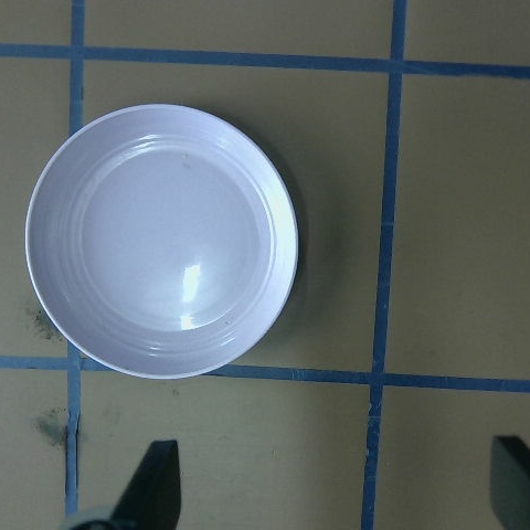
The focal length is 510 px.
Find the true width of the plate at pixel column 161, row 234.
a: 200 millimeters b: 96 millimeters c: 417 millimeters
a: 200 millimeters
